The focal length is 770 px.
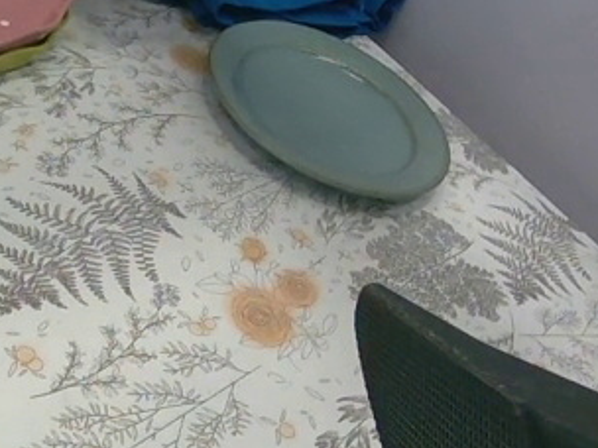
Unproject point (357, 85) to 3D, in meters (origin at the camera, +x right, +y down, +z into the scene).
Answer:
(0.050, -0.126, 0.717)

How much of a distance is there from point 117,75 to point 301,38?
7.95 inches

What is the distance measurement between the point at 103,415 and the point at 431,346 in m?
0.30

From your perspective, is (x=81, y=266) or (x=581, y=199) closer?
(x=81, y=266)

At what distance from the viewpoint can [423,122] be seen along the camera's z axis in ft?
2.32

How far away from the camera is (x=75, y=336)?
1.338 ft

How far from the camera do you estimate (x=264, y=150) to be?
604mm

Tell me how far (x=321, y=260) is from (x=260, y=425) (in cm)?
15.1

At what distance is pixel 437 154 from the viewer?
677 millimetres

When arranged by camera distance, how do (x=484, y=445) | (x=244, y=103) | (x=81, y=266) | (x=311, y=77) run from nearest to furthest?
1. (x=484, y=445)
2. (x=81, y=266)
3. (x=244, y=103)
4. (x=311, y=77)

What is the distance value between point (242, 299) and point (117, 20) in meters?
0.29

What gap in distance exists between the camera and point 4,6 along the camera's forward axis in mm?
536

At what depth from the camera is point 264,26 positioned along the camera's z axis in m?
0.70

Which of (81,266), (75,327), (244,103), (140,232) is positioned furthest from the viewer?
(244,103)

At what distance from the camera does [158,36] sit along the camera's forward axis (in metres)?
0.65

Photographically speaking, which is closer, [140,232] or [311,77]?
[140,232]

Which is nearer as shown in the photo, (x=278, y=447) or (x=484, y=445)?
(x=484, y=445)

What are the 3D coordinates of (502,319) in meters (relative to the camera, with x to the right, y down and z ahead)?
(0.144, 0.068, 0.594)

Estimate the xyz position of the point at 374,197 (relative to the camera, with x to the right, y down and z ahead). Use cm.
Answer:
(5.5, -2.0, 59.9)

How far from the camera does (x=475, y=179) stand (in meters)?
0.71

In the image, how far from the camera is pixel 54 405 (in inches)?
14.74

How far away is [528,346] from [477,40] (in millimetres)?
343

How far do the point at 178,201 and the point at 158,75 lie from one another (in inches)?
5.57
